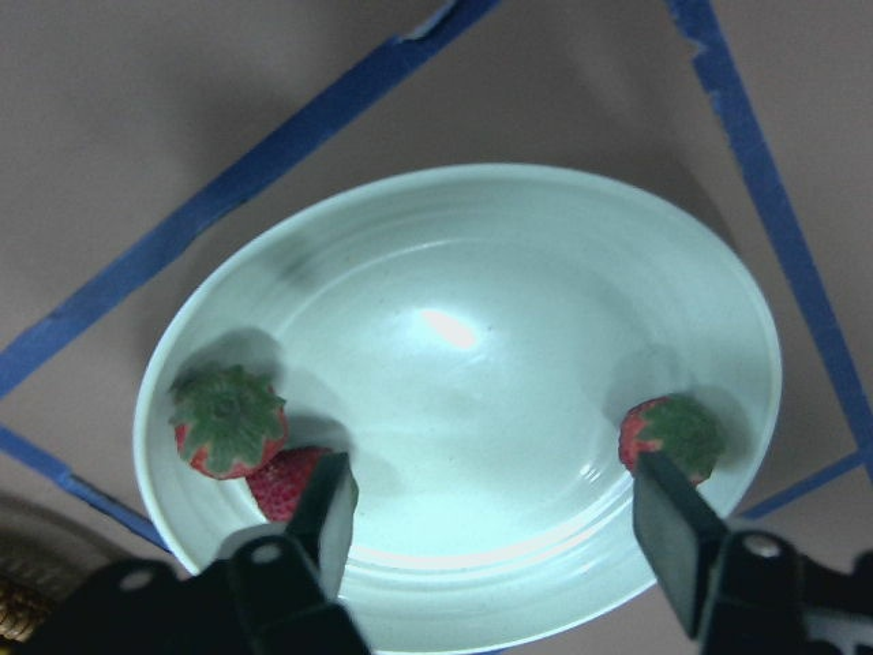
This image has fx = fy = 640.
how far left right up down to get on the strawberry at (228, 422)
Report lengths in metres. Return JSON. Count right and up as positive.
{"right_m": -0.074, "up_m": 0.007}
